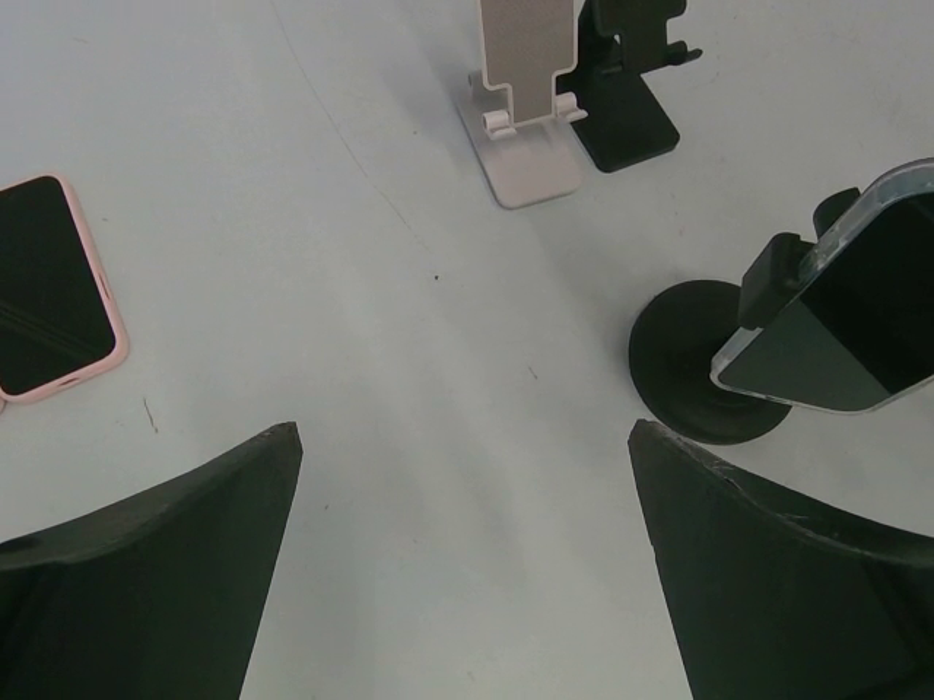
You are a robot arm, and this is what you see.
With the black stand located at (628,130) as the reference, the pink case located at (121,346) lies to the left in the picture.
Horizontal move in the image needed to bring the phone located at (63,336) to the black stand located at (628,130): right.
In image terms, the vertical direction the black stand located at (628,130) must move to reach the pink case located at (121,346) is down.
